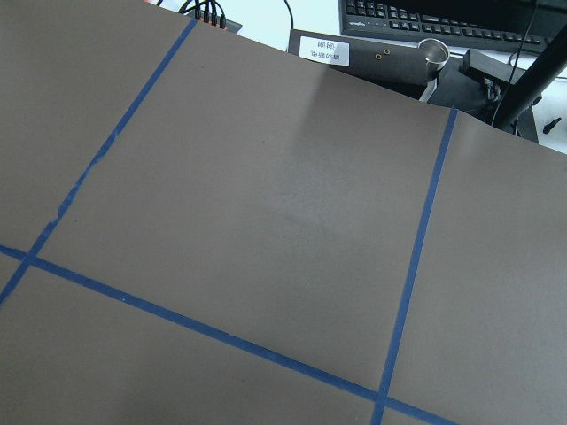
### Is the distance from the camera to the spot at (298, 186) smaller than the distance from the camera to the spot at (229, 362)?
No.

### camera to the spot at (179, 240) distance pls
Report lengths in inches. Round it. Leave out the unit.
18

### Give the depth of the spot at (306, 297) relative to the camera. Report lengths in inches. Round it. Leave out the unit.
18

### Depth of the spot at (234, 282) from the viewer in inches? Round it. Leave out the unit.
18

### Determine the distance from the spot at (135, 339) to the spot at (306, 297). Report lengths in inches. Round it. Leave out the unit.
7

### Give the depth of the spot at (135, 339) relative to the camera. Report lengths in inches. Round it. Leave out the unit.
16

